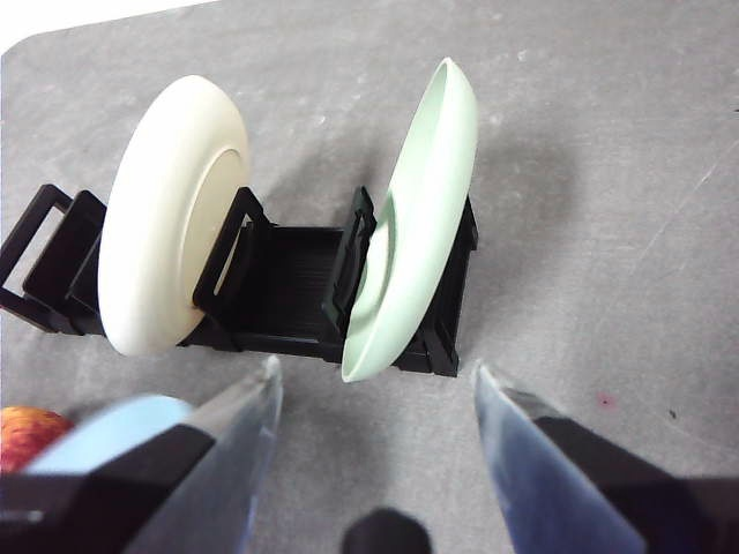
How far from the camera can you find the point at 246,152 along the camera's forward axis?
0.397m

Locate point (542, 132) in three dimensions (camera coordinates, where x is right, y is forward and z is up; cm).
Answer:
(14.0, 44.6, 12.3)

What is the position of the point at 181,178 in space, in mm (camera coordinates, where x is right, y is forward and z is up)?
(-111, 294, 55)

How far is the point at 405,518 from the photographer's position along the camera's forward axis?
32.1 centimetres

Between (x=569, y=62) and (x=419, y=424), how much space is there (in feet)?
1.159

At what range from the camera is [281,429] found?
374mm

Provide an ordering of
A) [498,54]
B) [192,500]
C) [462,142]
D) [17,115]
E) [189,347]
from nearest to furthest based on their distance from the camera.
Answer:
[192,500] → [462,142] → [189,347] → [498,54] → [17,115]

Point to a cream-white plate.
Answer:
(174, 221)

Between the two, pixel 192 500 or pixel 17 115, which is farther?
pixel 17 115

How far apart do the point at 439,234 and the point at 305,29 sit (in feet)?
1.653

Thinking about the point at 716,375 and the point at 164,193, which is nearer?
the point at 164,193

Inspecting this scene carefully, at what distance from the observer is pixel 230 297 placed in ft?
1.339

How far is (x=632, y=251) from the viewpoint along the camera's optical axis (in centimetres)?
36.7

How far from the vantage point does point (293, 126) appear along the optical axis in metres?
0.546

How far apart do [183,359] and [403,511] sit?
0.222m

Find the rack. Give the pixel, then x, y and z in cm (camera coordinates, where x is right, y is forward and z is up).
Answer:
[278,290], at (-8.4, 43.6, -1.3)

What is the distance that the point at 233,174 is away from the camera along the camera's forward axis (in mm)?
381

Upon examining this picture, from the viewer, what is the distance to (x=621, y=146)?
0.415 m

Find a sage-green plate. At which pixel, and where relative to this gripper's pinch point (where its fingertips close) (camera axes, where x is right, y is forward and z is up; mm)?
[422,221], offset (19, 92, 50)

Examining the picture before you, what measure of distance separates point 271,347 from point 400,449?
129mm
